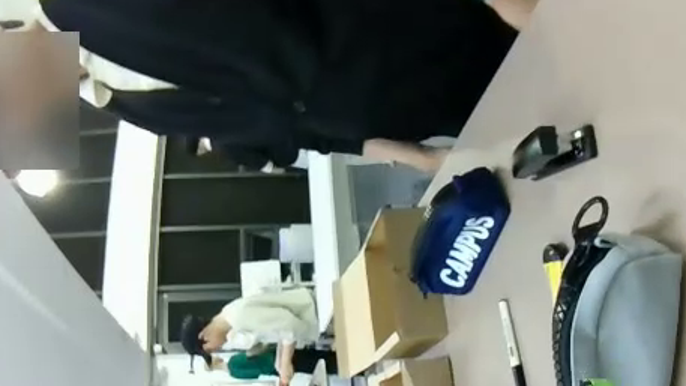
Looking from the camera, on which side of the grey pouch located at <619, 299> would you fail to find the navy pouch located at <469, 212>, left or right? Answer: Right
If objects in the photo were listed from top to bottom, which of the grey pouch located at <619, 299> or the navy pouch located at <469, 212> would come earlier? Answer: The navy pouch
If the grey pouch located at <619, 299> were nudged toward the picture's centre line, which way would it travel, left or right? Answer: Left
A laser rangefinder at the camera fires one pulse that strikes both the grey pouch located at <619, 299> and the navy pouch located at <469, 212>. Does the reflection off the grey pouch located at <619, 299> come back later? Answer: No
